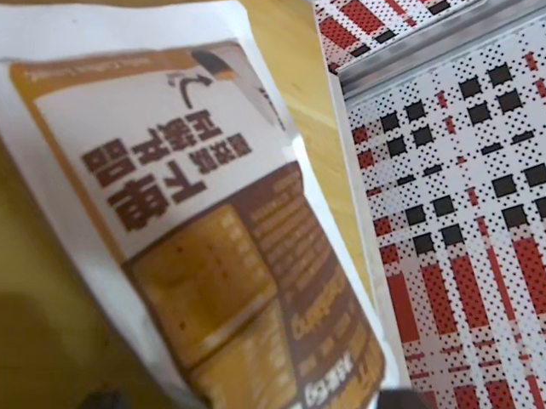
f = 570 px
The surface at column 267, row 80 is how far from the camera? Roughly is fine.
Maybe 188 mm.

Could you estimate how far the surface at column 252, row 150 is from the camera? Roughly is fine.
Maybe 140 mm.

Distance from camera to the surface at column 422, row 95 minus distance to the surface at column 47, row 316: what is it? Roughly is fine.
The gap is 581 mm.

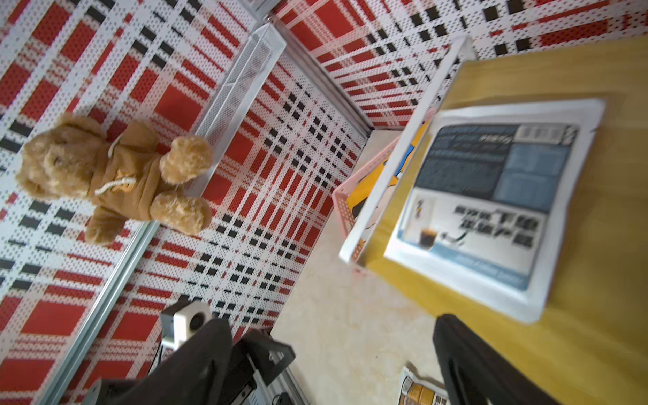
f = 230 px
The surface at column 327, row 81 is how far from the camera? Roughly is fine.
Maybe 710 mm.

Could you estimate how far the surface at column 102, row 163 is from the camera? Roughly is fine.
Maybe 415 mm.

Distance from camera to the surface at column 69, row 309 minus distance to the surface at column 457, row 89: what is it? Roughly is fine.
The gap is 301 mm.

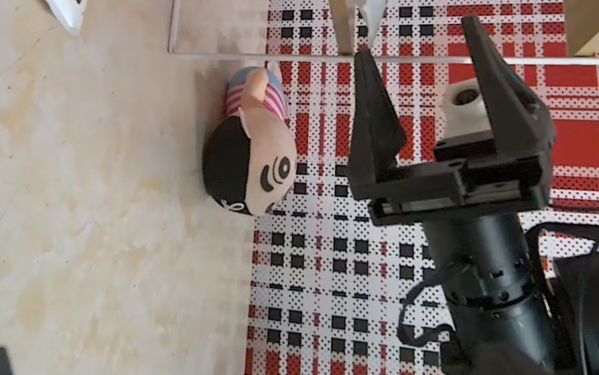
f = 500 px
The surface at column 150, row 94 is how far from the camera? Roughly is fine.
Maybe 403 mm.

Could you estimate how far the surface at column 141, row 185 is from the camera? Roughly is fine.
Maybe 402 mm.

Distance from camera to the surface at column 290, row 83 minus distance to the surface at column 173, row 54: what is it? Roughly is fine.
The gap is 436 mm.

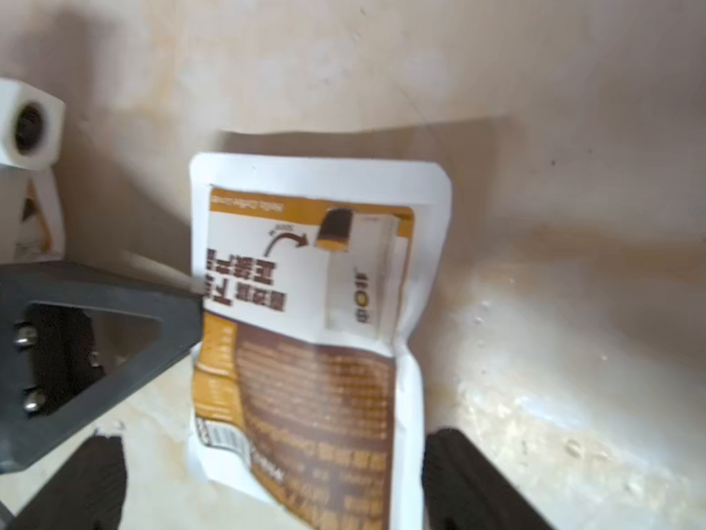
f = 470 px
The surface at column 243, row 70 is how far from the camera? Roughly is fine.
Maybe 166 mm.

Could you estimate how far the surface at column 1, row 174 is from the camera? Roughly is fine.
Maybe 168 mm.

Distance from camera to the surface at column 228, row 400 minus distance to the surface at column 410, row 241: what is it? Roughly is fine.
The gap is 26 mm.

